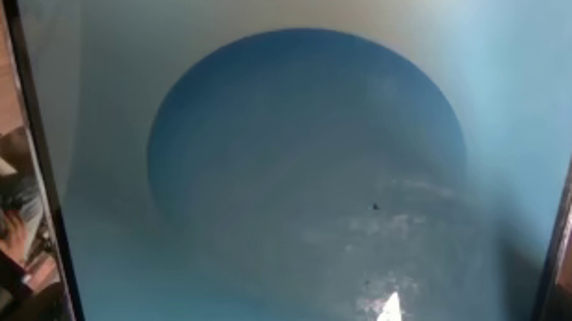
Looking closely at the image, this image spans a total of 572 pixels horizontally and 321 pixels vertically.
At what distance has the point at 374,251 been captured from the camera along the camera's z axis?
0.289 feet

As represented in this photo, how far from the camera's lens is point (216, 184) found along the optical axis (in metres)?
0.08

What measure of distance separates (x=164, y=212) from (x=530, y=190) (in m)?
0.05

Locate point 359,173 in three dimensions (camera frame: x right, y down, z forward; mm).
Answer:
(10, 2, 82)

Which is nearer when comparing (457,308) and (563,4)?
(563,4)

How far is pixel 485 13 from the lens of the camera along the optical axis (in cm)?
6.8

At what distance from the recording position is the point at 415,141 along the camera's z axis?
0.08 m

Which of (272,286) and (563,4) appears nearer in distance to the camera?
(563,4)

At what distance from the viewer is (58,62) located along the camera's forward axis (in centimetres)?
7.5

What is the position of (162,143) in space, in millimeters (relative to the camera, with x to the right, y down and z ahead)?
(-16, -2, 81)

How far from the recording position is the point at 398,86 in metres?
0.07

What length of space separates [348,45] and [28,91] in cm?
4.1

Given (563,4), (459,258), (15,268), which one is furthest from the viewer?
(15,268)

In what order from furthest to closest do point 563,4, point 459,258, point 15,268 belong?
1. point 15,268
2. point 459,258
3. point 563,4

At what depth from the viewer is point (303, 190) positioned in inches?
3.29

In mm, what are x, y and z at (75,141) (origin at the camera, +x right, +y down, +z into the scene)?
(-28, -3, 81)

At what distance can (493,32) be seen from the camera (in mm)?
70

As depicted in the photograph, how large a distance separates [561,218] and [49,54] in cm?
7.1

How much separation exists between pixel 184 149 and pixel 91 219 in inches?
0.73

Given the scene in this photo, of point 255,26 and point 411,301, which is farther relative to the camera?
point 411,301

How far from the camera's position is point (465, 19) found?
0.226ft
